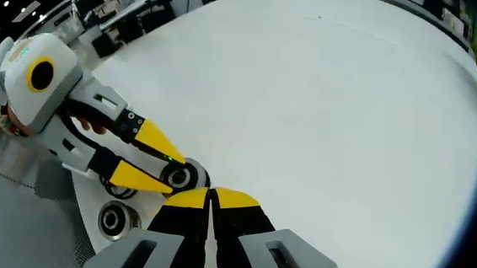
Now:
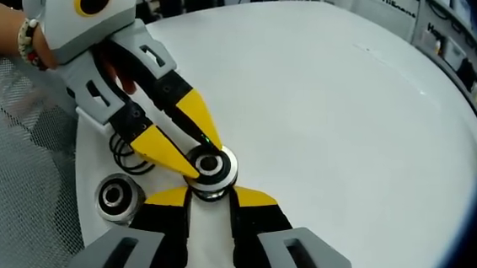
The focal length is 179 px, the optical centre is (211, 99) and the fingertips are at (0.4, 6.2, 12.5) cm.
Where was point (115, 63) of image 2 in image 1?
[81, 115]
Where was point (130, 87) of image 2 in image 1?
[100, 130]
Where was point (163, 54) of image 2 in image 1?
[113, 97]
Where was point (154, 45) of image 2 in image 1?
[105, 90]
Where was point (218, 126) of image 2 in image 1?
[177, 144]
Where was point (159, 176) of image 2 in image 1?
[143, 196]
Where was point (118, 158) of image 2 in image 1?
[109, 188]
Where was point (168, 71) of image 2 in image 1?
[122, 110]
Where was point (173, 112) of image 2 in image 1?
[136, 143]
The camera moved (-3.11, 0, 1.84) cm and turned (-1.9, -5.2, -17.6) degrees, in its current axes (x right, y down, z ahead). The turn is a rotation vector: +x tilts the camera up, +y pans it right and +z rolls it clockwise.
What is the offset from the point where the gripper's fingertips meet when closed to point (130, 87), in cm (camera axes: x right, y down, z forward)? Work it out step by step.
In image 1: (100, 130)
Lens distortion: too large to triangulate
Estimated depth ≈ 16.4 cm
Right of the camera ≈ -8.0 cm
Down from the camera ≈ -1.2 cm
From the fingertips = (right, down, depth) − fingertips = (-8.0, -1.2, 16.4) − (0.4, 6.2, 12.5) = (-8.4, -7.4, 3.9) cm
Between the fingers? no
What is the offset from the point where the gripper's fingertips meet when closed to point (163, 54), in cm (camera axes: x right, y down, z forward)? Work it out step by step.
In image 1: (113, 97)
Lens distortion: too large to triangulate
Estimated depth ≈ 13.3 cm
Right of the camera ≈ -3.8 cm
Down from the camera ≈ -3.6 cm
From the fingertips = (right, down, depth) − fingertips = (-3.8, -3.6, 13.3) − (0.4, 6.2, 12.5) = (-4.2, -9.8, 0.8) cm
Between the fingers? no
